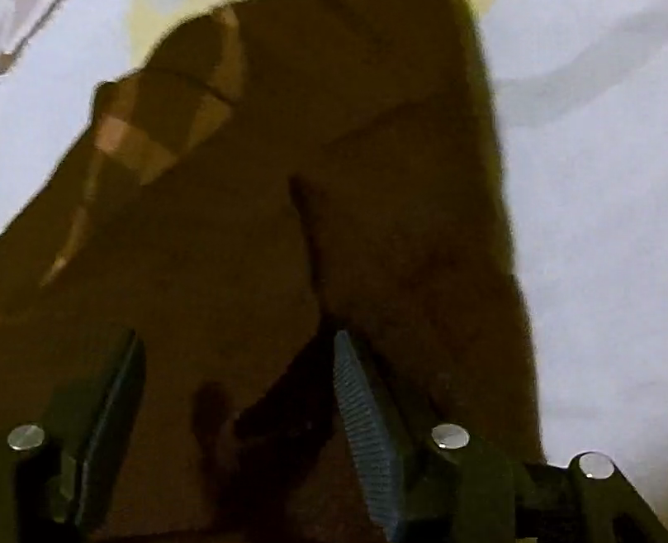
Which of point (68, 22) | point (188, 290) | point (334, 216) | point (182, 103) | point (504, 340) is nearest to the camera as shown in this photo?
point (504, 340)

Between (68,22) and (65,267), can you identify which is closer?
(65,267)

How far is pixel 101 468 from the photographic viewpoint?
0.232 feet

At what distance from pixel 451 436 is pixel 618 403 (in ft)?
0.162

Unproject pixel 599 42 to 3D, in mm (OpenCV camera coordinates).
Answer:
(74, -57, 114)

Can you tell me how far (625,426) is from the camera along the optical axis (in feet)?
0.319

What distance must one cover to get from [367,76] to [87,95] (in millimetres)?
205

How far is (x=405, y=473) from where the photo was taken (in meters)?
0.073

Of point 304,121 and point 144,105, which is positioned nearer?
point 304,121

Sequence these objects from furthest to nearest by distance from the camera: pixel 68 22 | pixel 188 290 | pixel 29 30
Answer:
pixel 29 30
pixel 68 22
pixel 188 290

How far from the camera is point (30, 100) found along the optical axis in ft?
1.058

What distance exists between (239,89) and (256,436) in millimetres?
117

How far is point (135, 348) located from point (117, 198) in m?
0.127

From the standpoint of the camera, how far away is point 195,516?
0.138m

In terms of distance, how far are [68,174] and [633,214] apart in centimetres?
25.2

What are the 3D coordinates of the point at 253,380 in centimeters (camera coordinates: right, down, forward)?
(-2.1, 3.0, 13.4)

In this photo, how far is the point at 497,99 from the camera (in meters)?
0.129

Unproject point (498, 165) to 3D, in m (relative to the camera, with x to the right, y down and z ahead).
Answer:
(0.044, -0.026, 0.126)

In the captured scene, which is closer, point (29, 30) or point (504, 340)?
point (504, 340)

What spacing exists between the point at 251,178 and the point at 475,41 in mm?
80

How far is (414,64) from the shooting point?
0.424 feet

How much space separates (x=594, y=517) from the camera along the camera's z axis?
2.43 inches

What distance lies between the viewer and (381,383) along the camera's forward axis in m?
0.091
